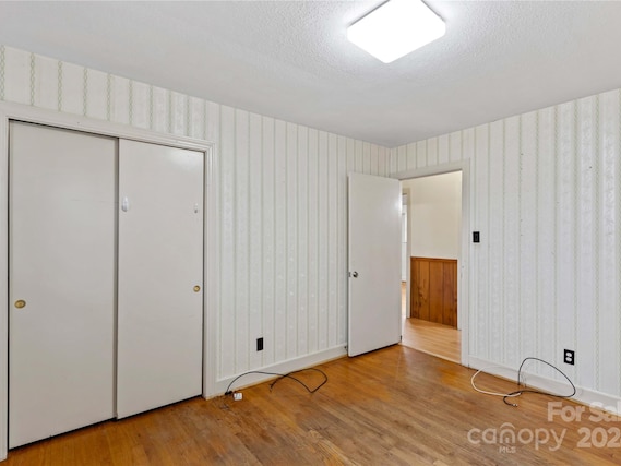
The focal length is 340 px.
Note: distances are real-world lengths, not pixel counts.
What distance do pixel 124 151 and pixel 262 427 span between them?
207cm

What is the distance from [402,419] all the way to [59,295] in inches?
93.9

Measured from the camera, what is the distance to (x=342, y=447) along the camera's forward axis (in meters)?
2.03

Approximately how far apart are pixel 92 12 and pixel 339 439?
106 inches

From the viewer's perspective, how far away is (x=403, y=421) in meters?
2.31

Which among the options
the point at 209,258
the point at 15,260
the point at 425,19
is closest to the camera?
the point at 425,19

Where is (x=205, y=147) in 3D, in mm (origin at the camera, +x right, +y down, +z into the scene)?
(-814, -661, 2622)

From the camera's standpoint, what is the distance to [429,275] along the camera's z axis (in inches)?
203

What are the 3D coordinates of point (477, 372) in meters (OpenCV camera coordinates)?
(1.53, 1.28, 3.10)

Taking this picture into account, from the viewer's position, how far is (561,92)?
8.00 ft

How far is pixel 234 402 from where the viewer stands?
102 inches

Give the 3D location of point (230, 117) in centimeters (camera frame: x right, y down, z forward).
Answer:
(-65, -95, 276)

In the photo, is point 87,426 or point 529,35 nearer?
point 529,35

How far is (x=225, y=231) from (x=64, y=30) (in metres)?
1.55

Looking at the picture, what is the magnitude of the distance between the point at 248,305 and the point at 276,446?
1122mm

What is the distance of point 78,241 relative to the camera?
2.16 metres

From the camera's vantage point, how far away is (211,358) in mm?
2655

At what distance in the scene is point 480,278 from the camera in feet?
10.4

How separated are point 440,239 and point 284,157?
10.0ft

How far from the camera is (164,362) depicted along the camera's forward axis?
2.48 m

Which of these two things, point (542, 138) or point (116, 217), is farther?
point (542, 138)

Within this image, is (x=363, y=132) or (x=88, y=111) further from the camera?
(x=363, y=132)

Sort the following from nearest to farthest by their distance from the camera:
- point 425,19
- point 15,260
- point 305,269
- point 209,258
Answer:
1. point 425,19
2. point 15,260
3. point 209,258
4. point 305,269
